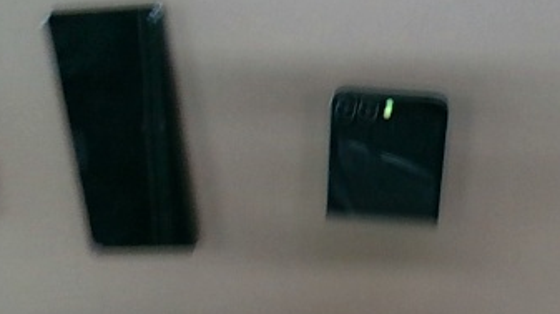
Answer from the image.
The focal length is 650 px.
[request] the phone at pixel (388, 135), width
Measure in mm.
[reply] roughly 69 mm
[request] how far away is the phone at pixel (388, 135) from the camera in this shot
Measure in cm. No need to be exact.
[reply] I'd say 39 cm.
